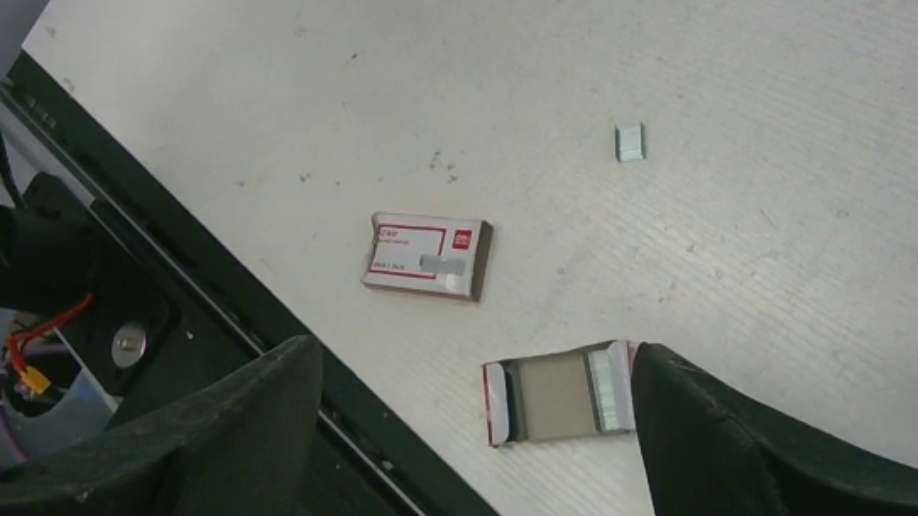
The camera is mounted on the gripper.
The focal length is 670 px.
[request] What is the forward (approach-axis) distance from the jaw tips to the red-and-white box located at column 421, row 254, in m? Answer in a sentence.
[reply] The gripper's remaining advance to be level with the red-and-white box located at column 421, row 254 is 0.14 m.
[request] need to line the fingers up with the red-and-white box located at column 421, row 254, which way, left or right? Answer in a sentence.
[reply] Compared with the jaws, the red-and-white box located at column 421, row 254 is off to the left.
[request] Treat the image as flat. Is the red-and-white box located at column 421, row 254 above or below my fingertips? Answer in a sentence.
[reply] The red-and-white box located at column 421, row 254 appears above the fingertips in the image.
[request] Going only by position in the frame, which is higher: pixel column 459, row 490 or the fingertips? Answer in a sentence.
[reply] The fingertips are higher in the frame.
